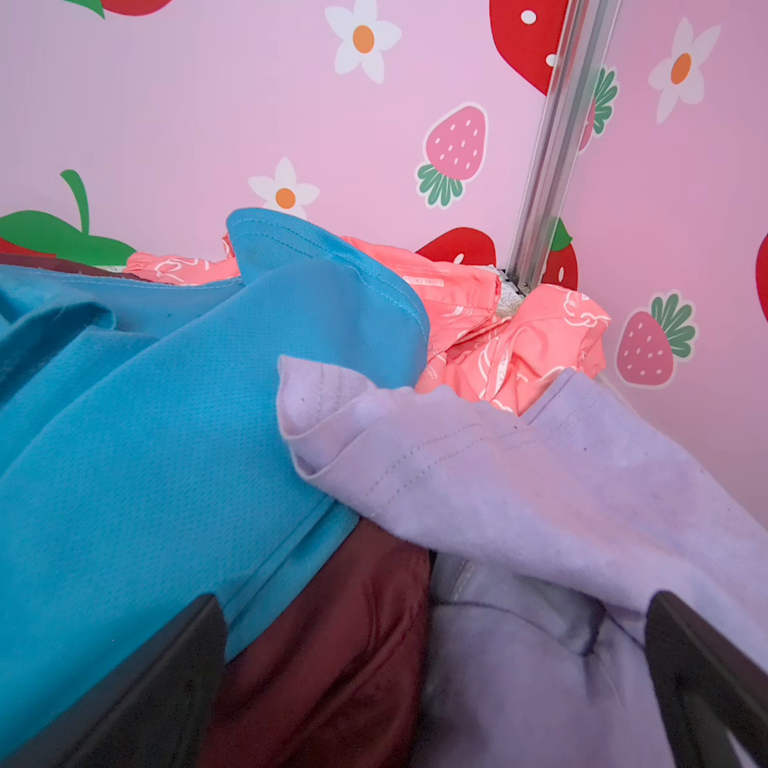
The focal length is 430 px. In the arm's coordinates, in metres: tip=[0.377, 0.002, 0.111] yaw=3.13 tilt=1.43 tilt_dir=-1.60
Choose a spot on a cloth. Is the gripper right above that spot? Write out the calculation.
Cloth: at (320, 692)
Going straight down, the gripper lands at: (409, 714)
Offset right in the image ≈ -0.024 m
Offset up in the image ≈ 0.000 m
Image right, in the arm's axes = (cos(yaw), sin(yaw)) = (cos(3.13), sin(3.13)) = (-1.000, 0.012)
Image up, in the arm's axes = (-sin(yaw), cos(yaw)) = (-0.012, -1.000)
Move = offset right × image right + offset up × image up = -0.024 × (-1.000, 0.012) + 0.000 × (-0.012, -1.000) = (0.024, 0.000) m
New position = tip + move = (0.377, 0.002) + (0.024, 0.000) = (0.401, 0.002) m
Distance to move = √(0.024² + 0.000²) = 0.024 m
Lined up (within 0.02 m)? 0.024 ≥ 0.02, so no
